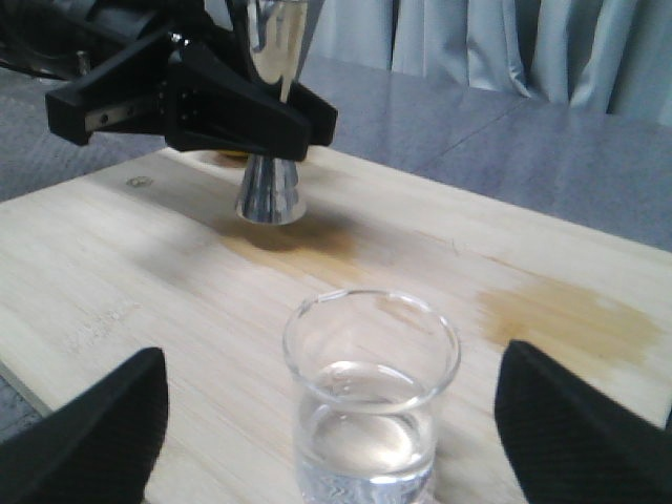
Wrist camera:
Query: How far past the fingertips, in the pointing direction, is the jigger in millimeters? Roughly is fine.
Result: about 152 millimeters
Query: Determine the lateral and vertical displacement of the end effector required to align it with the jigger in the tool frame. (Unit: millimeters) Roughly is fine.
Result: left by 25 millimeters / up by 80 millimeters
